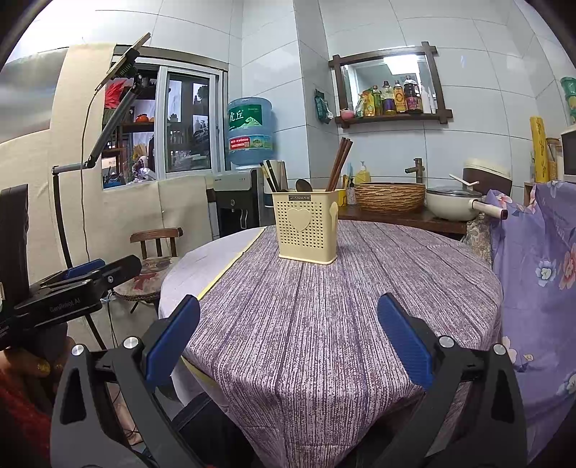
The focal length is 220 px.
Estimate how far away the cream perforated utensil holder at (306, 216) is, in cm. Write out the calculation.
True size ~ 13.6 cm
Edges: (276, 228), (336, 226)
Apparent size = sqrt((336 - 276)**2 + (228 - 226)**2) = 60 px
Distance from the camera = focal length * true size / apparent size = 220 * 13.6 / 60 = 49.9 cm
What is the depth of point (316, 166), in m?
1.20
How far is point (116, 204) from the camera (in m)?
0.79
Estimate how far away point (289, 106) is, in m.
1.11
